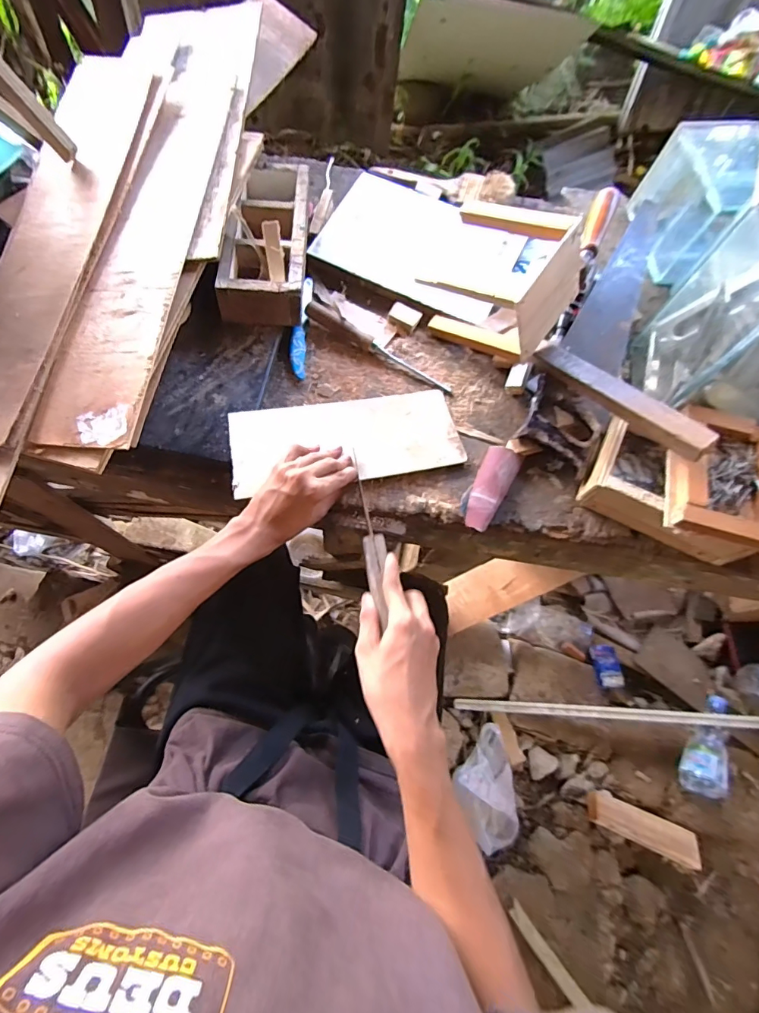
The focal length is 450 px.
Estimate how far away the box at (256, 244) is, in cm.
62.1
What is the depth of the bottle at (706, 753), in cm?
103.8
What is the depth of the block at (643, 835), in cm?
98.6
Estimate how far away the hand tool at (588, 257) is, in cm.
62.6
